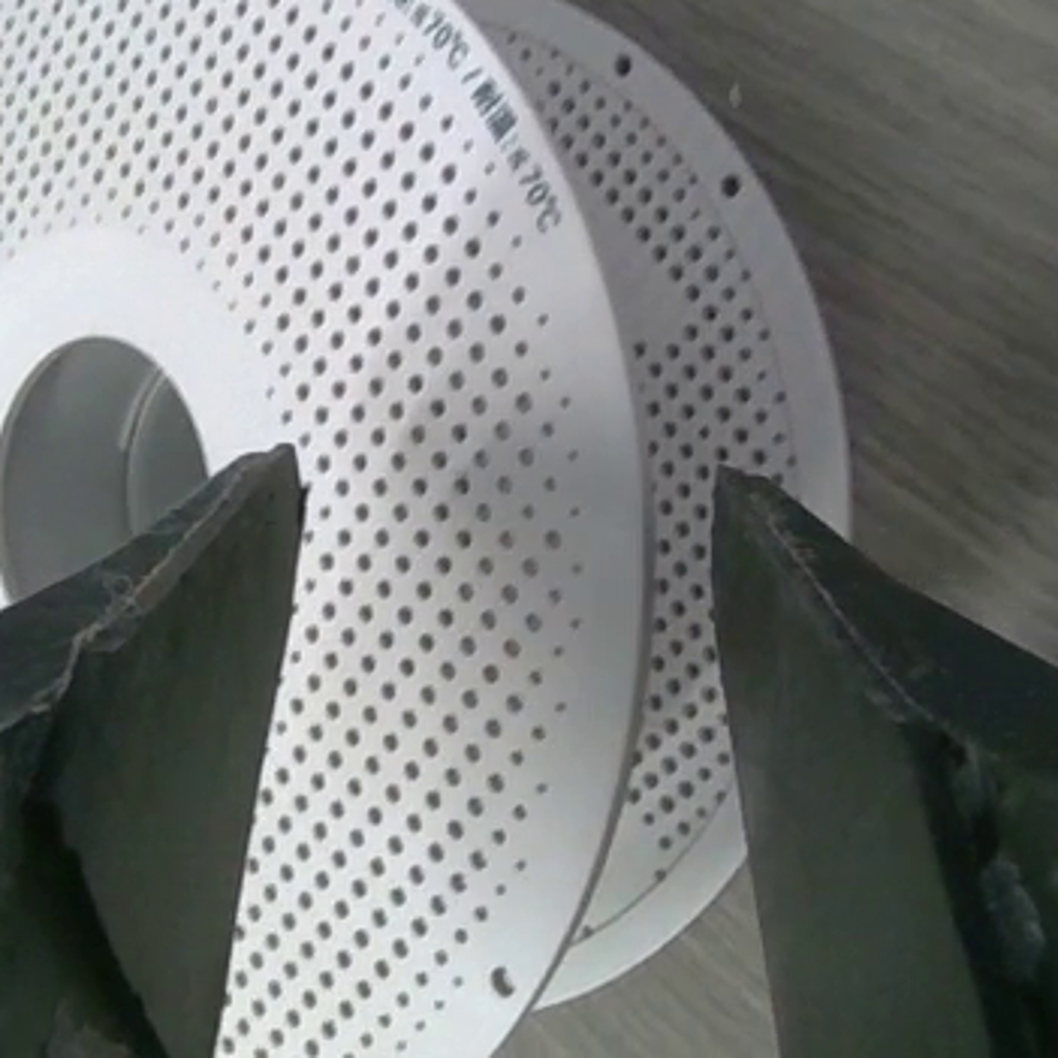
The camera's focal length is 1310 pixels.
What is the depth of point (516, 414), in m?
0.156
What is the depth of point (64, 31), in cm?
20.8
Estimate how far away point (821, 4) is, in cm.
20.6
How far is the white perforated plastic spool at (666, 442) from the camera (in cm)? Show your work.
Real span: about 14.5 cm
Opposite edges: (629, 41), (710, 903)
Apparent span = sqrt((710 - 629)^2 + (903 - 41)^2) = 866 px
Depth = focal length * real span / apparent span = 1310 * 14.5 / 866 = 21.9 cm
